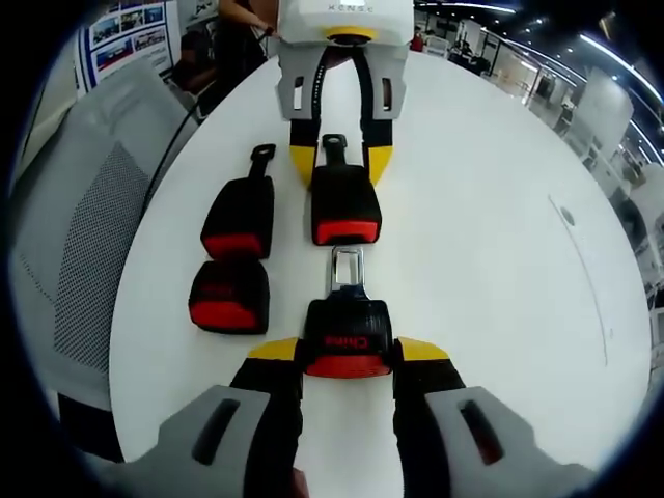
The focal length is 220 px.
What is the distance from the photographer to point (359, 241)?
0.165m

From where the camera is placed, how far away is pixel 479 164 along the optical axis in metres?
0.265

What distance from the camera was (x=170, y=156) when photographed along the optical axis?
0.783 feet

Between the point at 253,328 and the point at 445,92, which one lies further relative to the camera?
the point at 445,92

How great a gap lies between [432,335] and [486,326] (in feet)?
0.170

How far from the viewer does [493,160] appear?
0.281 metres

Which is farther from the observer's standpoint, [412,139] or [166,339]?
[412,139]

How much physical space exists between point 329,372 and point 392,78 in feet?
0.656

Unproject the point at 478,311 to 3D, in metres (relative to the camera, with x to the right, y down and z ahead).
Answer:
(0.113, 0.050, 0.146)

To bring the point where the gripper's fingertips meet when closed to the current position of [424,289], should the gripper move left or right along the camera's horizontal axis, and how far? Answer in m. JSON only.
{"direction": "right", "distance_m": 0.061}

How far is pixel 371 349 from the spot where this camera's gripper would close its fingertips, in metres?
0.023

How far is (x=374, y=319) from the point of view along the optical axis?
0.120m

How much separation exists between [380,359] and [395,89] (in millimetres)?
183

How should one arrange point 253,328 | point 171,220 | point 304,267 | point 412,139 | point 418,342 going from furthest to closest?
point 412,139 > point 171,220 > point 304,267 > point 253,328 > point 418,342

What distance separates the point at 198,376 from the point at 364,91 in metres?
0.242

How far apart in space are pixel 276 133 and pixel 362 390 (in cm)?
31.1

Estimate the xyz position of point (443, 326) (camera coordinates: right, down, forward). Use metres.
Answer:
(0.076, 0.056, 0.141)

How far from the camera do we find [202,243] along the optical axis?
0.134m

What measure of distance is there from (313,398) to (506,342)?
0.156m

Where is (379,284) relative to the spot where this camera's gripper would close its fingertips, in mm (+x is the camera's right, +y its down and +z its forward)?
(26, -36, 32)

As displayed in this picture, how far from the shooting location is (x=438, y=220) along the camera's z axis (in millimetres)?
195

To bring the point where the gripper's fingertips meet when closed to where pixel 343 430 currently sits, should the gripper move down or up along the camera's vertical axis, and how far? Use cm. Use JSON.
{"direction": "down", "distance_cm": 5.0}

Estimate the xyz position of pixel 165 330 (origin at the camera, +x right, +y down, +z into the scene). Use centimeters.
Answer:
(-13.7, 6.5, 12.6)

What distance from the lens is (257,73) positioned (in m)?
0.518

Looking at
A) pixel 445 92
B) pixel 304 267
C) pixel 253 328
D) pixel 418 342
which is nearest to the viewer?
pixel 418 342

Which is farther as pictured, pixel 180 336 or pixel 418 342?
pixel 180 336

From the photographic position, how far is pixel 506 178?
0.838 feet
